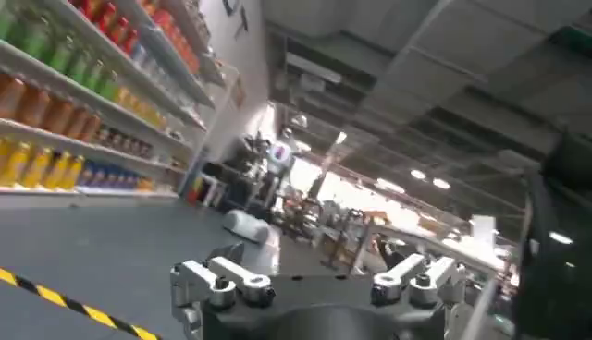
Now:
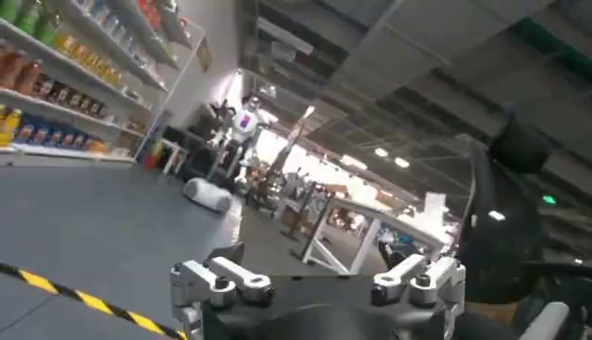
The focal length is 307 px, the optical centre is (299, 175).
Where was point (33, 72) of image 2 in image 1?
[94, 122]
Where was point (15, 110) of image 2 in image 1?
[79, 157]
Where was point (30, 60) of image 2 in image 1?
[92, 112]
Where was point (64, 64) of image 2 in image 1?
[118, 113]
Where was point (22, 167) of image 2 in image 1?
[83, 207]
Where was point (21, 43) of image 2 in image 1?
[85, 99]
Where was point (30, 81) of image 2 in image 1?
[91, 130]
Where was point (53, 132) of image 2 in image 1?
[108, 174]
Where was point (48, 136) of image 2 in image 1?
[104, 178]
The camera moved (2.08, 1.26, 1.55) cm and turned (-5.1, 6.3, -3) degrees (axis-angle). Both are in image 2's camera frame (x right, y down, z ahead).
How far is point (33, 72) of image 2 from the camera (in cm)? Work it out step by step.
Match in image 1: (94, 122)
Lens distortion: small
Corrected for the turn = (94, 122) rotated by (5.1, -6.3, 3) degrees = (40, 74)
Disparity in x = 40 − 33 = 7 px, too small to triangulate
Depth ≈ 176.9 cm
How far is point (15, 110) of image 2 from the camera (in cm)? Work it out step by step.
Match in image 1: (79, 157)
Lens distortion: small
Corrected for the turn = (79, 157) rotated by (5.1, -6.3, 3) degrees = (22, 113)
Disparity in x = 22 − 15 = 7 px, too small to triangulate
Depth ≈ 183.4 cm
